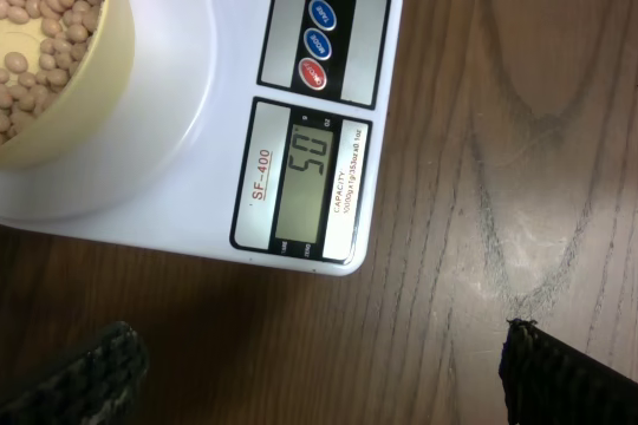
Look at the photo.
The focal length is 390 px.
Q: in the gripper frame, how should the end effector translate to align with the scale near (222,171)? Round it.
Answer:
You'd go 4cm to the left and 2cm up.
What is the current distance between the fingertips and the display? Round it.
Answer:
Around 10cm to the display.
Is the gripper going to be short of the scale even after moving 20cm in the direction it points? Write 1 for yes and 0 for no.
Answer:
0
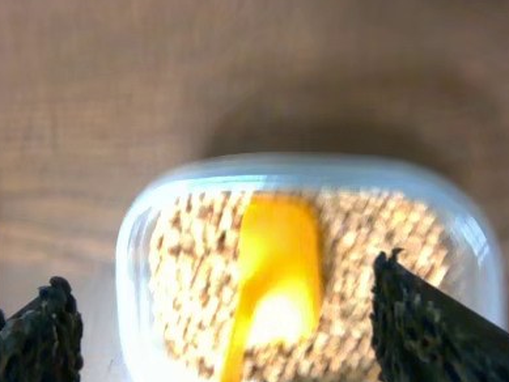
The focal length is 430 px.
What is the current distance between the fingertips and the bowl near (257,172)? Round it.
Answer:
Around 10cm to the bowl.
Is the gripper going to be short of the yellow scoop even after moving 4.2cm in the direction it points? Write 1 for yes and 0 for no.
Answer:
1
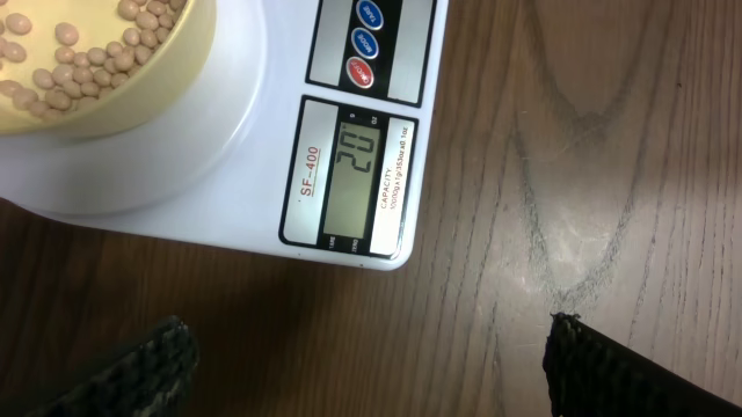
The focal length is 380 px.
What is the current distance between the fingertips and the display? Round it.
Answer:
Around 10cm to the display.
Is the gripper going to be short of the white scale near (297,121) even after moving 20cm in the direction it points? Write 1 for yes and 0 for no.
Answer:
0
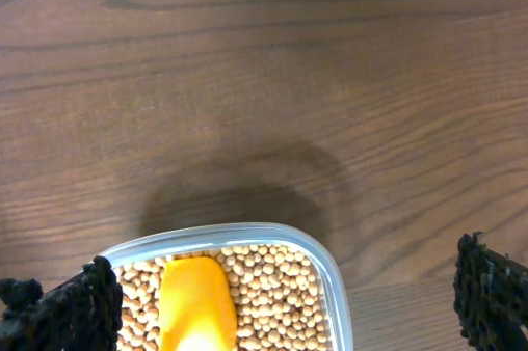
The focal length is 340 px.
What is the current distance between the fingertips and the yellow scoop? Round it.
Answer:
Around 10cm to the yellow scoop.
